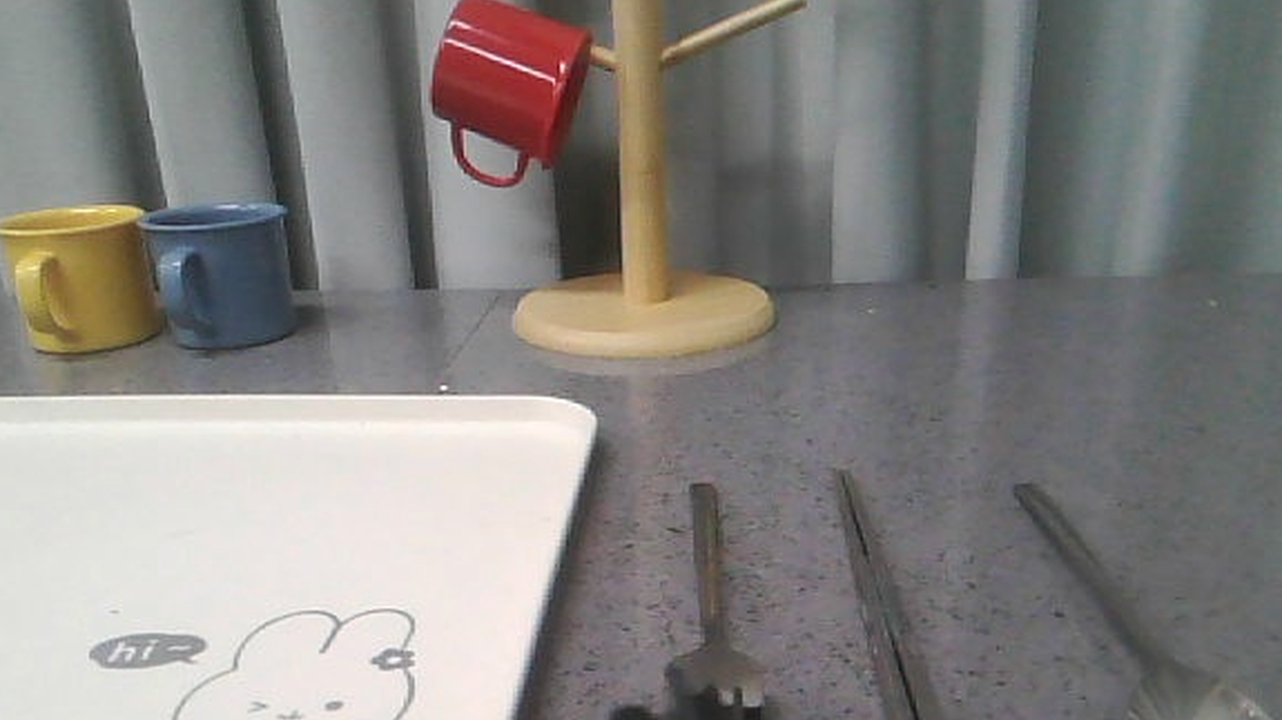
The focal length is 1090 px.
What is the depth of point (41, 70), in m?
0.673
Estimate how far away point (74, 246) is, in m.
0.573
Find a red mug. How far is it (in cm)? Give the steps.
Location: (511, 65)
Edge pixels: (433, 72), (572, 118)
Size in pixels = √((572 − 433)² + (118 − 72)²) = 146 px
True size ≈ 7.5 cm
Distance from the camera = focal length × true size / size in pixels = 1090 × 7.5 / 146 = 56.0 cm
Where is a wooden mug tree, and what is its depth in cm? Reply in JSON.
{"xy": [649, 308], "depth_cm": 61.1}
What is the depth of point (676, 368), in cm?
54.5
